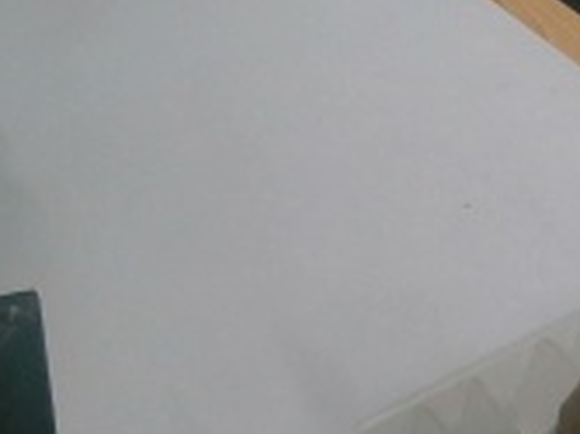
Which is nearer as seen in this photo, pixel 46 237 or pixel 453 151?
pixel 46 237

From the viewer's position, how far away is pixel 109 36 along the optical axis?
0.501m

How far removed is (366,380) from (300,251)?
0.079 meters

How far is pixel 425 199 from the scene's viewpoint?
0.395 meters

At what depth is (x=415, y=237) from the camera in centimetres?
37.8

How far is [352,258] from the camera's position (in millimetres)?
371

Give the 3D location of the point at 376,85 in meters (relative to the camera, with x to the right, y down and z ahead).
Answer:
(0.053, -0.078, 0.458)

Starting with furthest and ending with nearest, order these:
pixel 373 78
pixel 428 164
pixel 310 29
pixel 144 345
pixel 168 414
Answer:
pixel 310 29
pixel 373 78
pixel 428 164
pixel 144 345
pixel 168 414

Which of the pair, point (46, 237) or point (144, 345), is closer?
point (144, 345)

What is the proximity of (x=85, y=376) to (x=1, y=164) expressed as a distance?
0.496 ft

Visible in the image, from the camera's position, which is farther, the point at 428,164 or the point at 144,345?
the point at 428,164

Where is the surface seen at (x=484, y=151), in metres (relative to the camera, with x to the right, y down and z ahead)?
(0.108, -0.036, 0.417)

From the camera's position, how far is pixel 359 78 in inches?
18.26

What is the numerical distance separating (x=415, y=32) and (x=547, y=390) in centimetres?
28.9

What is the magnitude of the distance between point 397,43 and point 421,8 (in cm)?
4.1

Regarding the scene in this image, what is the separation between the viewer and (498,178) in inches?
15.87

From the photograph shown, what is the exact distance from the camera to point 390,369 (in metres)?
0.328

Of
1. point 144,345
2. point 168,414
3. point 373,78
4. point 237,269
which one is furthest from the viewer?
point 373,78

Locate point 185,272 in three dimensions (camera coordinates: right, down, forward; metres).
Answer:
(-0.050, 0.028, 0.370)

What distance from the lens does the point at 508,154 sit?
41.5 cm

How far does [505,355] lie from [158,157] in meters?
0.237

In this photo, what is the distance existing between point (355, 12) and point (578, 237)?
22.3 centimetres

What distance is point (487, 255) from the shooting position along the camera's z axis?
368mm
